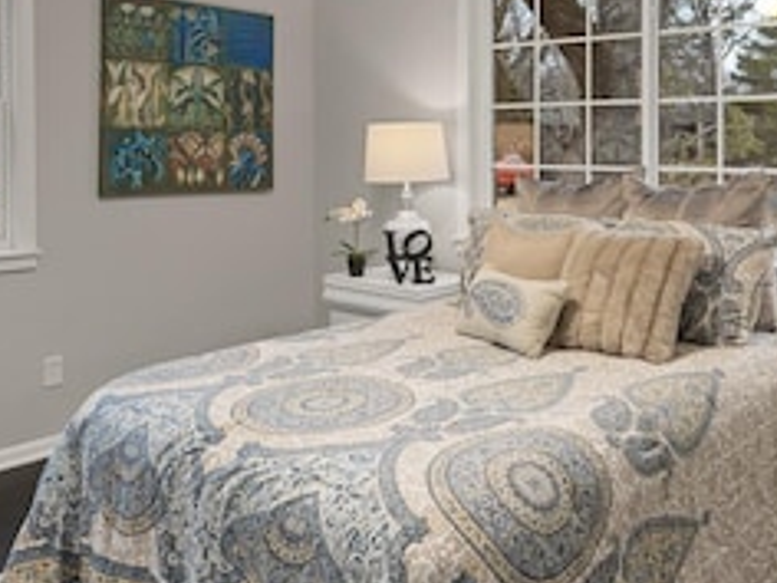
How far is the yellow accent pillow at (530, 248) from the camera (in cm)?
295.5
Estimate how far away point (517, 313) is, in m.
2.721
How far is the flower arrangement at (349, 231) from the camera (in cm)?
416.0
